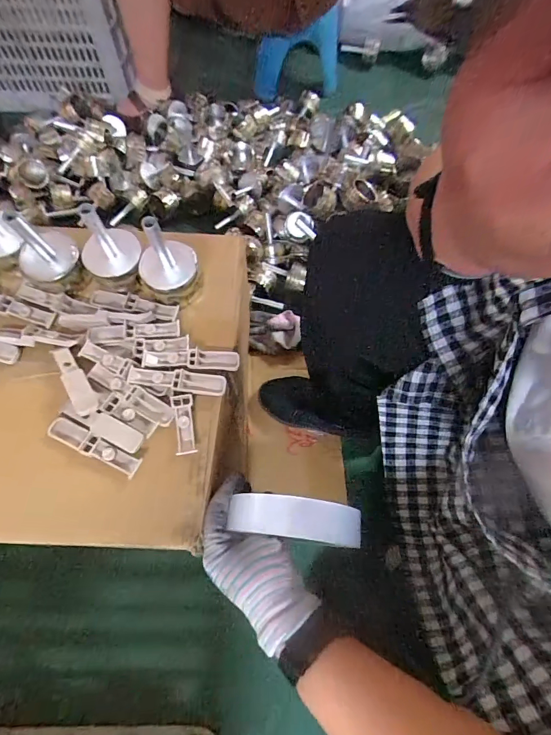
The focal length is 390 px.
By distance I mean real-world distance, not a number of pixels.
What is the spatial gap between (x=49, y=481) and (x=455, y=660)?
1.287 ft

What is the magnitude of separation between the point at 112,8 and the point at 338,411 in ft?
3.52

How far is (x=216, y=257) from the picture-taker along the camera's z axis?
0.46 meters

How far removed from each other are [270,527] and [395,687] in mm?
138

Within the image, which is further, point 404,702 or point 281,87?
point 281,87

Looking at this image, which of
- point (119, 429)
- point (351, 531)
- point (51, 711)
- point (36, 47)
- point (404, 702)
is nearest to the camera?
point (404, 702)

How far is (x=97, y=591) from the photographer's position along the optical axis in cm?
64.6

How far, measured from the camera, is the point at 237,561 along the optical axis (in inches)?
13.09

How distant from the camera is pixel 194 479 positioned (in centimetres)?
37.4

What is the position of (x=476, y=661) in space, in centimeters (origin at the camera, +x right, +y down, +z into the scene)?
(16.3, 23.8, 31.2)

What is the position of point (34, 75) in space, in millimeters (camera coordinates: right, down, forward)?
(-630, -761, 1006)

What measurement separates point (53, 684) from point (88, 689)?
0.05 meters

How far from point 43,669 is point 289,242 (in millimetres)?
878

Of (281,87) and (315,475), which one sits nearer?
(315,475)

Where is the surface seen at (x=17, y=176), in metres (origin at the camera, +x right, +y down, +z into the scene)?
(-0.593, -0.438, 0.886)

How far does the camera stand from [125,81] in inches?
40.81

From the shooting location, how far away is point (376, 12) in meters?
1.14

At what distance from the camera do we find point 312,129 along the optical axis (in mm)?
988

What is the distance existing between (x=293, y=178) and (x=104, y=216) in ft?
1.49

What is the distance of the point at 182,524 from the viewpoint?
14.18 inches

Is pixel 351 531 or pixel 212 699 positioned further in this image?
pixel 212 699

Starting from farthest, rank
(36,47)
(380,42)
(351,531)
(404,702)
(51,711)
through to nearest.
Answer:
(380,42)
(36,47)
(51,711)
(351,531)
(404,702)

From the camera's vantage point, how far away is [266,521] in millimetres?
323
